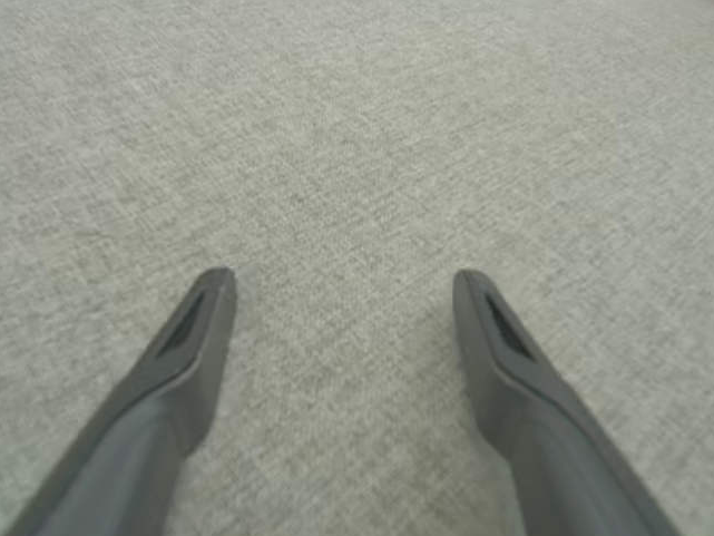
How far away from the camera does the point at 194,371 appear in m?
0.077

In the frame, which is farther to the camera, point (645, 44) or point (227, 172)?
point (645, 44)

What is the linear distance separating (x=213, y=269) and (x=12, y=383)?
3.5 cm

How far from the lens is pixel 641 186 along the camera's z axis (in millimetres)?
150

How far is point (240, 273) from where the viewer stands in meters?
0.100

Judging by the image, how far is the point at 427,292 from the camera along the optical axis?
10.7 centimetres

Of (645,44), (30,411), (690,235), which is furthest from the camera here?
(645,44)

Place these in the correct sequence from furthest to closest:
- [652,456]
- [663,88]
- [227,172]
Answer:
1. [663,88]
2. [227,172]
3. [652,456]

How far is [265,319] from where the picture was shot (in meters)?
0.095

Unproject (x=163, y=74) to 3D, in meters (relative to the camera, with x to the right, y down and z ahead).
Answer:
(-0.051, -0.051, 0.138)

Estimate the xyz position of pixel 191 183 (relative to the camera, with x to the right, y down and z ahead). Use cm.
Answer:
(-3.5, -1.8, 11.3)

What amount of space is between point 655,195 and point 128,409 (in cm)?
14.1

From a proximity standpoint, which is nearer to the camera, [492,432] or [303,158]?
[492,432]

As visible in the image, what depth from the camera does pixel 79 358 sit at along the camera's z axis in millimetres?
83

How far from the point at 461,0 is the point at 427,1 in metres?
0.017

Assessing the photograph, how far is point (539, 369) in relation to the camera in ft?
0.278

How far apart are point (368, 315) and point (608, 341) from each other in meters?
0.049

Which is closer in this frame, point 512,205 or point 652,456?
point 652,456

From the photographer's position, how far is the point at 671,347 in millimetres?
114

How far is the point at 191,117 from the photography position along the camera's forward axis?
0.128m

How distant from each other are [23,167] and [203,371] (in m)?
0.064

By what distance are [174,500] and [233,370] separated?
22 mm

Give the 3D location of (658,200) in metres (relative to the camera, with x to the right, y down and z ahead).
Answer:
(0.080, -0.018, 0.148)
